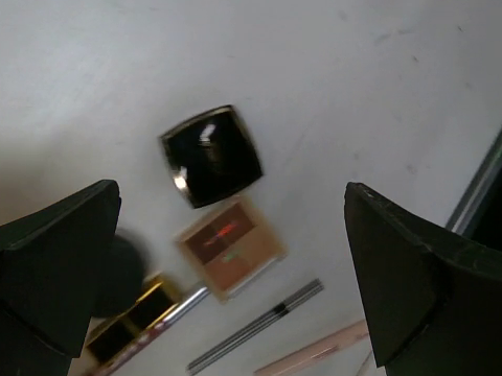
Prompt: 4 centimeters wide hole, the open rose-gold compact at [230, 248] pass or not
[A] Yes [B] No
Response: [B]

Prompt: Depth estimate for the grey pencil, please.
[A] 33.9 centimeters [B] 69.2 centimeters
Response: [A]

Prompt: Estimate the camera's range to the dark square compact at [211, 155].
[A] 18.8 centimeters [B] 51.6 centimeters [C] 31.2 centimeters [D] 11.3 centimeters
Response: [C]

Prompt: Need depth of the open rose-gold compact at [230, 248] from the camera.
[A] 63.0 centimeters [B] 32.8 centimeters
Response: [B]

